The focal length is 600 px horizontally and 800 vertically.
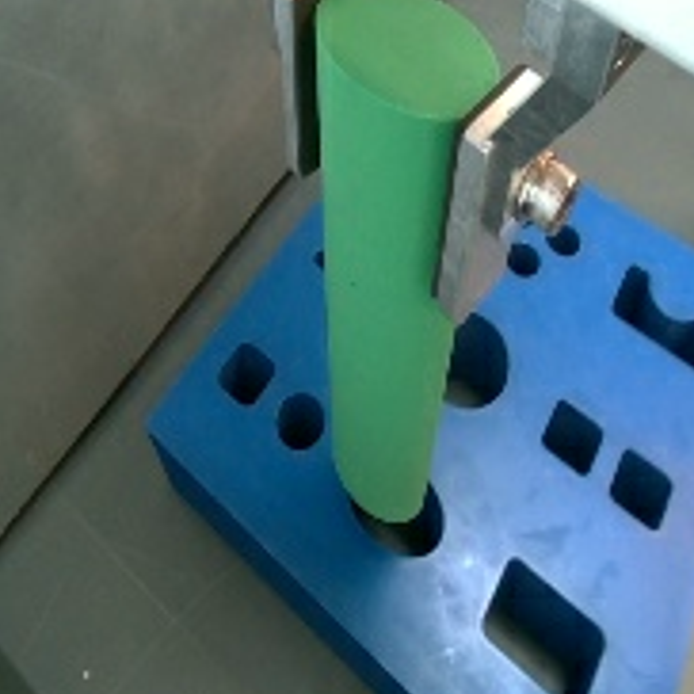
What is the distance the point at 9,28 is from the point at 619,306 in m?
0.346

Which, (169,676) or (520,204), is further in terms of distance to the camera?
(169,676)

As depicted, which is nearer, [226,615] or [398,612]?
[398,612]

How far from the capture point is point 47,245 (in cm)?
31.3

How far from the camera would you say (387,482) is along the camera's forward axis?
216mm

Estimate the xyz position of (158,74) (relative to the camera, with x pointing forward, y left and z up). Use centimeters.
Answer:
(34.8, 11.1, 12.1)

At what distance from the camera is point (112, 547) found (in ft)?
1.000

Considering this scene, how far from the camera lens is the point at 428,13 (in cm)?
13.2

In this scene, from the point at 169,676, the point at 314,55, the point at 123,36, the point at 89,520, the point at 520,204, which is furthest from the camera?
the point at 123,36

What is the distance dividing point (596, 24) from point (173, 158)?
11.85 inches

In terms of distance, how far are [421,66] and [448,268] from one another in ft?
0.109

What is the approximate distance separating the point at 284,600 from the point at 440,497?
89mm

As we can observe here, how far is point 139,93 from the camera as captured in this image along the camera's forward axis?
34.1 cm

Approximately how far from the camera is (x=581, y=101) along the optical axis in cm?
10.4

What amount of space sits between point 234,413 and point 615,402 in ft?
0.587

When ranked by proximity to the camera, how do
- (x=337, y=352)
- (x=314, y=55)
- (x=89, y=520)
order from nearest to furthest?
(x=314, y=55) → (x=337, y=352) → (x=89, y=520)

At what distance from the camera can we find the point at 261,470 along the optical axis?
0.267 meters

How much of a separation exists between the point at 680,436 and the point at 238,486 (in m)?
0.202

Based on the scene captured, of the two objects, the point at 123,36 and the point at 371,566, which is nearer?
the point at 371,566

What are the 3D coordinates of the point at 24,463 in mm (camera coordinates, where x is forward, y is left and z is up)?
(307, 165, -45)

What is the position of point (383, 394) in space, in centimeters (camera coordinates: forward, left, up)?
(17.9, -1.1, -1.1)

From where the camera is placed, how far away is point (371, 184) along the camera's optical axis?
0.131 metres

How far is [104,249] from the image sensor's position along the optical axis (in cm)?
33.1
